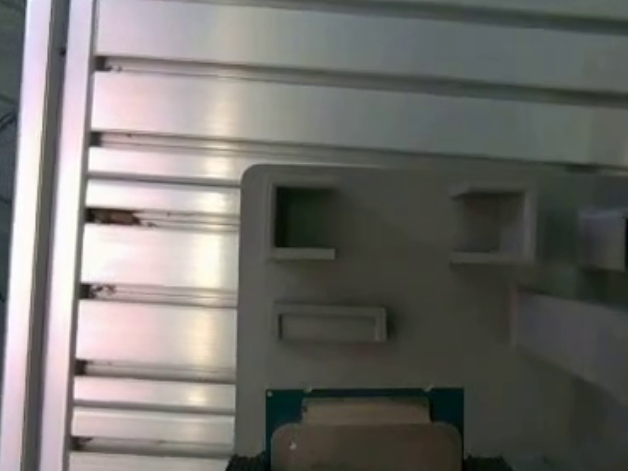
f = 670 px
The grey tray at pixel <412, 278>: more than 0.86 m from the lens or not?
Options: Yes | No
No
What's the z-distance of the slatted metal table at pixel <380, 68> from the camera?
Options: 0.72 m | 0.35 m
0.35 m
I want to know how far the point at <281, 171> is from the camera.
Options: 0.60 m | 0.35 m | 0.20 m
0.35 m
Tell me the distance between the camera and the point at <518, 332>.
Options: 0.34 m | 0.54 m
0.34 m
Camera distance of the point at <329, 354>?
Options: 0.22 m | 0.34 m
0.34 m
please estimate depth for the point at <459, 334>
Options: 0.16 m | 0.35 m | 0.07 m
0.35 m
What's the distance from my viewpoint to the point at <405, 104>?
Options: 0.35 m | 0.20 m
0.35 m
